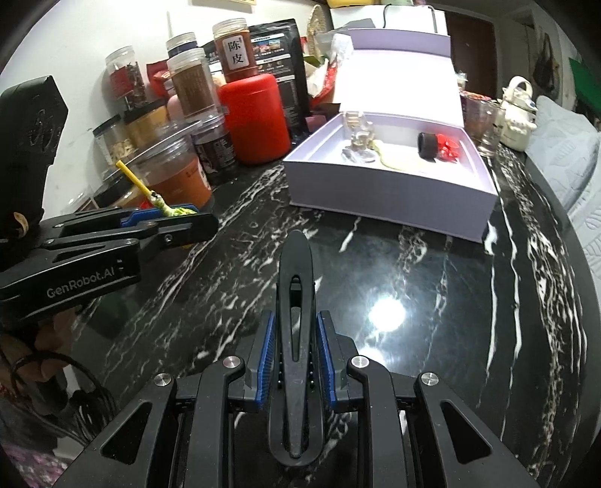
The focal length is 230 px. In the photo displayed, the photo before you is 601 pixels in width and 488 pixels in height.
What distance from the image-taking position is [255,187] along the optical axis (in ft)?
1.05

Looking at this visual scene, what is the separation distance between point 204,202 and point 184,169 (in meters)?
0.06

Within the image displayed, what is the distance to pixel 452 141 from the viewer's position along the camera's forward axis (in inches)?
11.18

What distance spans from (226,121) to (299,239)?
0.31 meters

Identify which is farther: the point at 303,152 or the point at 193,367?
the point at 303,152

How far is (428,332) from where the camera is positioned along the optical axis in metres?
0.14

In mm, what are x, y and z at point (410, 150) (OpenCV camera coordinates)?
(192, -178, 325)

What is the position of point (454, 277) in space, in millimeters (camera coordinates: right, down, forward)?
(136, 19, 164)

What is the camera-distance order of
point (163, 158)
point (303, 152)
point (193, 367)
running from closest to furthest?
1. point (193, 367)
2. point (163, 158)
3. point (303, 152)

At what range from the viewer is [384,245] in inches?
8.01

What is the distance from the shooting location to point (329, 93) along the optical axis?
0.37 m

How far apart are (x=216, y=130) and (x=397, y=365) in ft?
1.18

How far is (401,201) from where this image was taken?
0.20 m

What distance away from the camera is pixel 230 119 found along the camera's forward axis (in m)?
0.31

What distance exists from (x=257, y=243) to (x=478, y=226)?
8.88 inches

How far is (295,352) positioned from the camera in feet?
0.32

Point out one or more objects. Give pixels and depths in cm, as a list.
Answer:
- black hair clip [295,300]: 11.5 cm

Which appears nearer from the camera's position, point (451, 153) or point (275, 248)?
point (275, 248)
